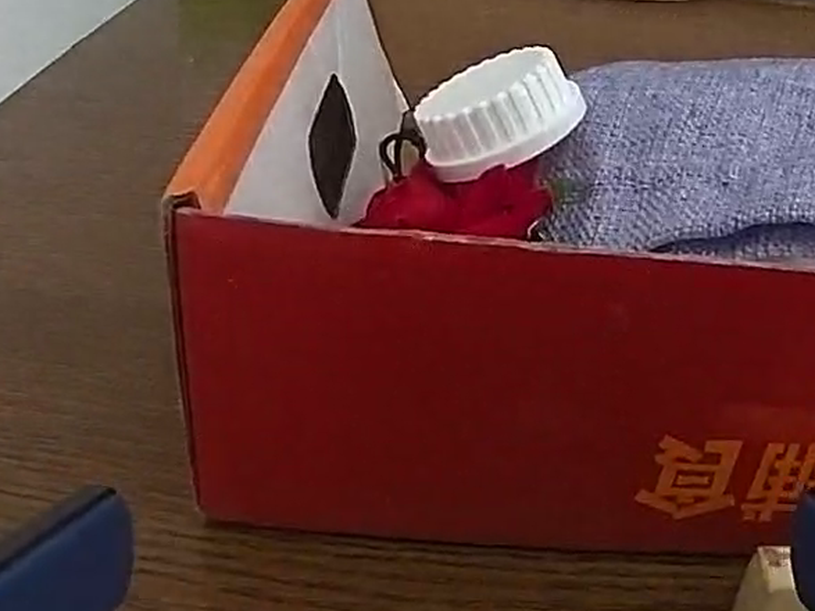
i want the purple woven cloth near <692, 158> where the cardboard box near <406, 385> is. how far left/right, up/down and forward/back in camera terms?
A) left by 6 cm; up by 4 cm; back by 5 cm B) left by 6 cm; down by 4 cm; back by 5 cm C) right by 6 cm; up by 4 cm; back by 5 cm D) right by 6 cm; down by 4 cm; back by 5 cm
B

With the purple woven cloth near <692, 158> as the reference, is the white ribbed cap near <514, 103> to its left or right in the image?
A) left B) right
A

Is the white ribbed cap near <514, 103> too wide to fit in a gripper that opens to 8.8 cm?
A) No B) Yes
A

To be placed on the cardboard box near <406, 385>, does the white ribbed cap near <514, 103> have to go down or up in the frame?
A) down B) up
A

